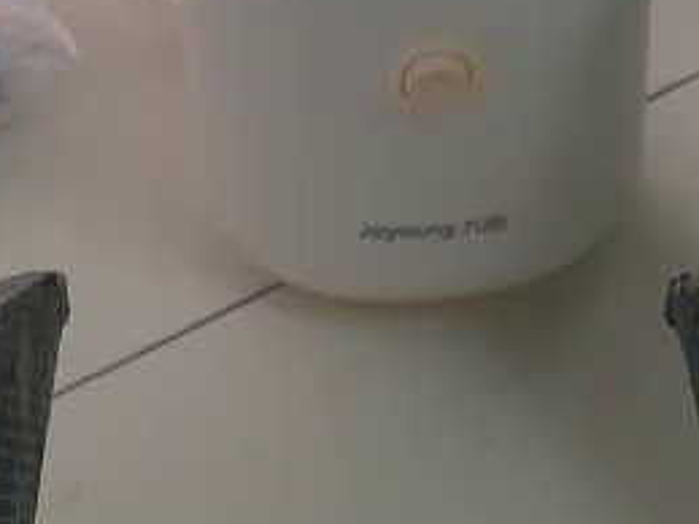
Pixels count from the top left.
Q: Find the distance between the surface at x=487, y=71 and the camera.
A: Looks like 246 mm.
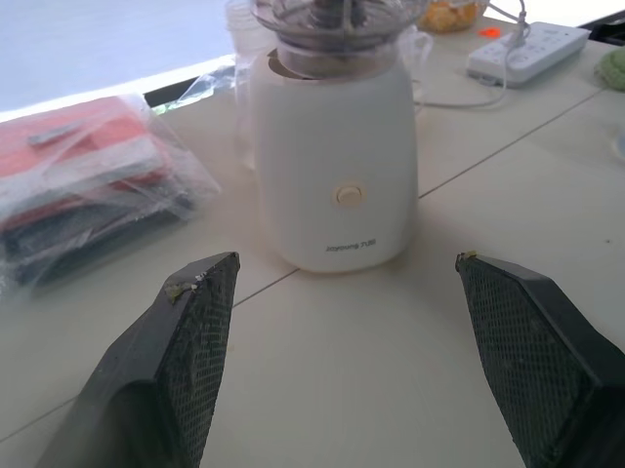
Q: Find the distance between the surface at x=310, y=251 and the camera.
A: Looks like 288 mm.
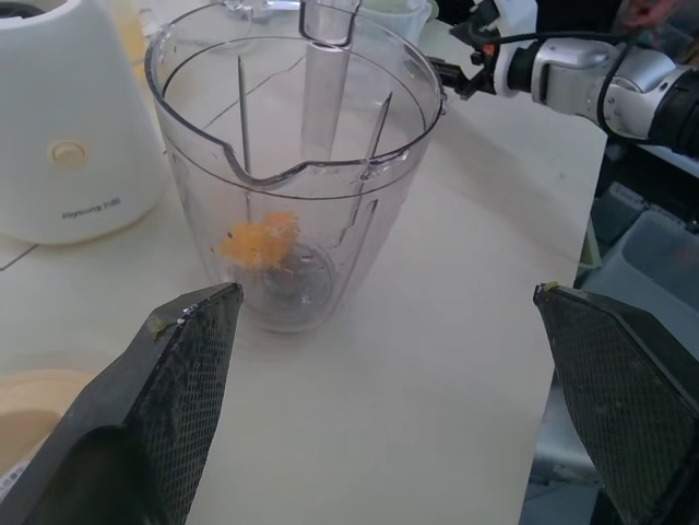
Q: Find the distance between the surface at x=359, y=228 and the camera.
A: Looks like 187 mm.
